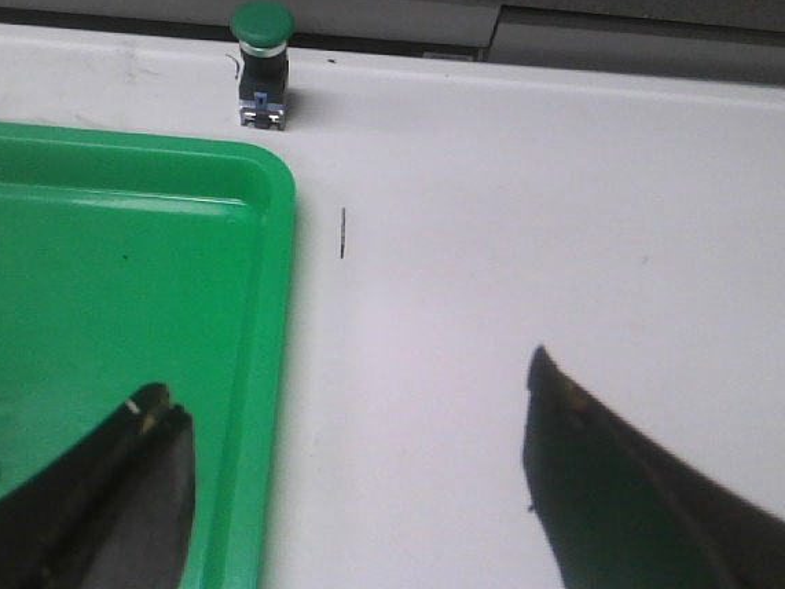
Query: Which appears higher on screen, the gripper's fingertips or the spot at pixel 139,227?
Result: the spot at pixel 139,227
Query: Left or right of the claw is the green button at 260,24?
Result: left
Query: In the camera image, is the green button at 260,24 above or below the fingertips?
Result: above
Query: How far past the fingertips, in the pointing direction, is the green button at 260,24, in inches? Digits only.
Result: 12.7
